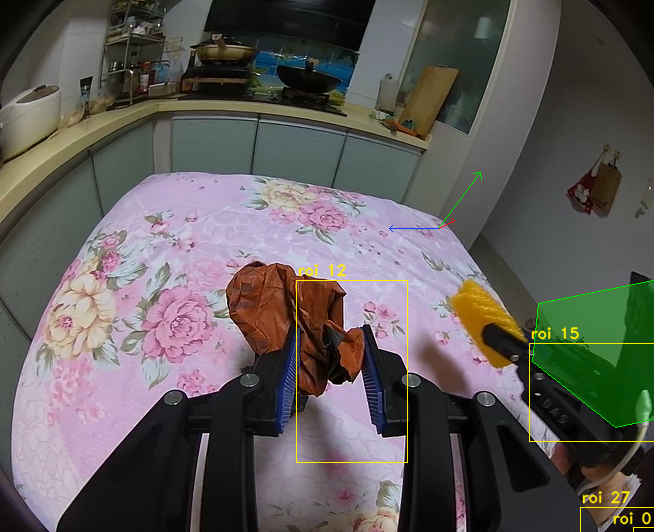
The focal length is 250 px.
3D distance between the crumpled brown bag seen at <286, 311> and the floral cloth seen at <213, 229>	244 millimeters
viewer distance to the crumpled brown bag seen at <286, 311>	115 millimeters
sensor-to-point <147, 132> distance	671 millimeters
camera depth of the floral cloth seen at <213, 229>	306 millimeters
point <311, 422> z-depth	174 millimeters
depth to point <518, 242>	1767 millimeters
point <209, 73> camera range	729 millimeters
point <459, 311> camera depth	180 millimeters
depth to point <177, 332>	195 millimeters
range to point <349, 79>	1167 millimeters
